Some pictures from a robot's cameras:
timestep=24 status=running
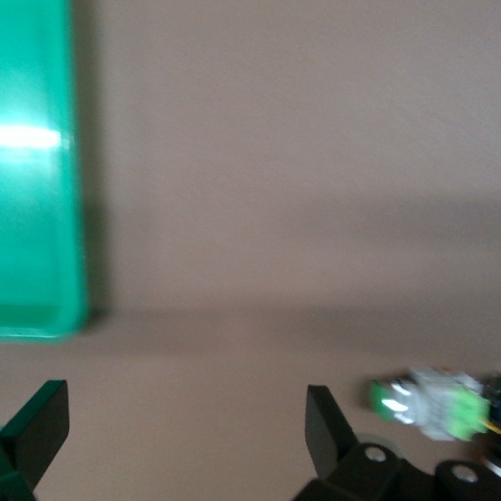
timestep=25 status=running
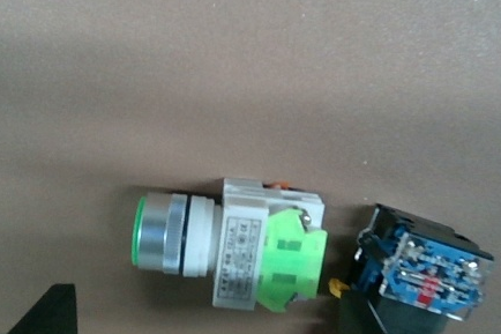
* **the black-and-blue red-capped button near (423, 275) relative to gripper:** Right 2.8 inches, then up 0.9 inches, then back 0.7 inches.
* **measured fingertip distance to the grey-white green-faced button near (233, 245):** 1.7 inches.
